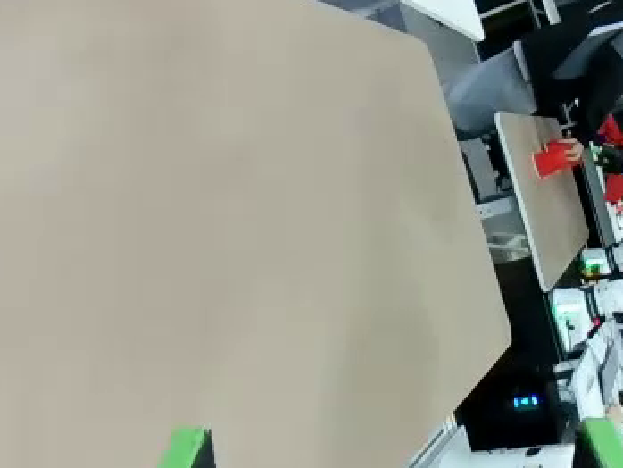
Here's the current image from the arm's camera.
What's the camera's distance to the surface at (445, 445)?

About 111.5 cm

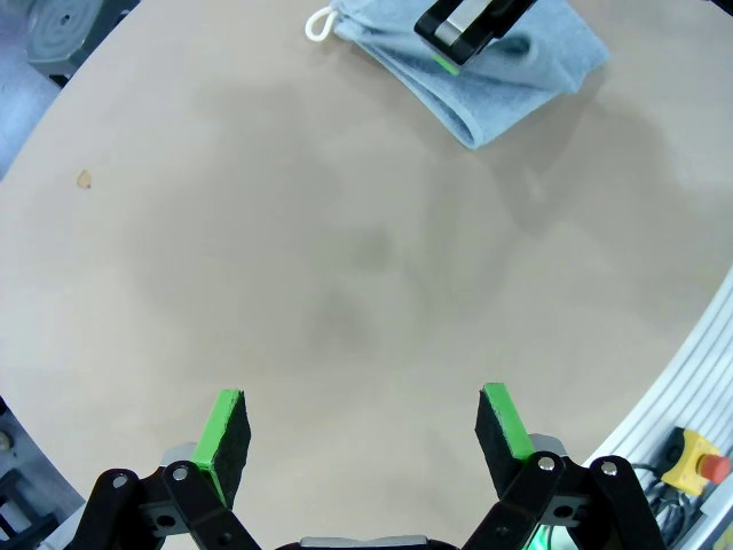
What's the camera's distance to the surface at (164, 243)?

About 30.3 cm

